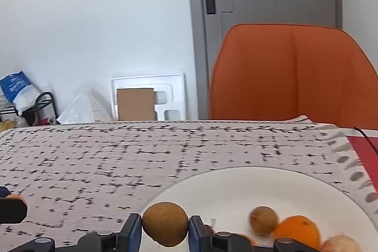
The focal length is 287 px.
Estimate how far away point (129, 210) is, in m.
0.30
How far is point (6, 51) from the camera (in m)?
1.79
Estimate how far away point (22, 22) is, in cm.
166.1
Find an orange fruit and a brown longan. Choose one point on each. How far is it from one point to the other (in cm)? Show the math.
Orange fruit: pixel (298, 230), depth ≈ 19.7 cm
Brown longan: pixel (165, 223), depth ≈ 13.2 cm
Offset across the image ≈ 10.5 cm
Depth offset = 19.7 - 13.2 = 6.5 cm
Total distance = √(offset across the image² + depth offset²) = √(10.5² + 6.5²) = 12.3 cm
